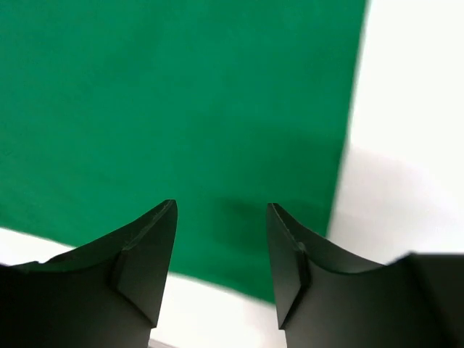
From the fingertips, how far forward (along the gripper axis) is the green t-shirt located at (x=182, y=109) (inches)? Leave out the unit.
3.0
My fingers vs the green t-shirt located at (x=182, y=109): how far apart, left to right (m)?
left 0.028
